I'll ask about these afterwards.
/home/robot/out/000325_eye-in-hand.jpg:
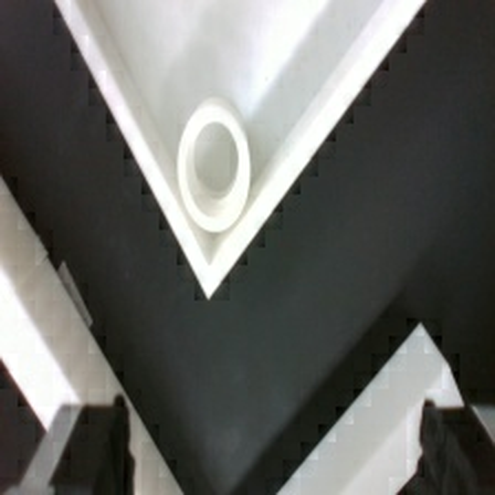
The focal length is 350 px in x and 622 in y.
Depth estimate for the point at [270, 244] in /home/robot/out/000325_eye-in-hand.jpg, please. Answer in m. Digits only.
0.207
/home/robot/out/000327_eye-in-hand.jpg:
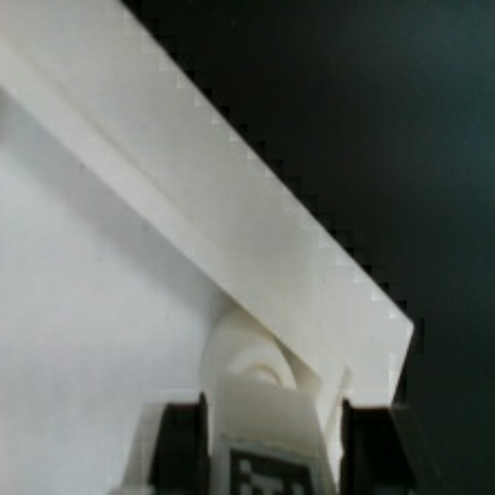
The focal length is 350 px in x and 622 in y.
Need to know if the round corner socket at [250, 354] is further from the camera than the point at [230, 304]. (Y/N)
N
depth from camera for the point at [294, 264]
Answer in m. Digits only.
0.119
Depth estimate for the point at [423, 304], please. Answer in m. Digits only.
0.168
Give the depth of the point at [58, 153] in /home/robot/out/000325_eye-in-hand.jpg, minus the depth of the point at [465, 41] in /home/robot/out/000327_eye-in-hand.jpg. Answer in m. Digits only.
0.038
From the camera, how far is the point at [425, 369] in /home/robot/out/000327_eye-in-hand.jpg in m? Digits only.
0.172
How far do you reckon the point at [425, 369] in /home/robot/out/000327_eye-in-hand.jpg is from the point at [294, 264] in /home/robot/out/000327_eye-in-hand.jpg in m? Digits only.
0.094
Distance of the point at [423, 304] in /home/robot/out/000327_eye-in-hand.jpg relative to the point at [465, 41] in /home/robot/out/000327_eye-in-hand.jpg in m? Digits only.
0.069
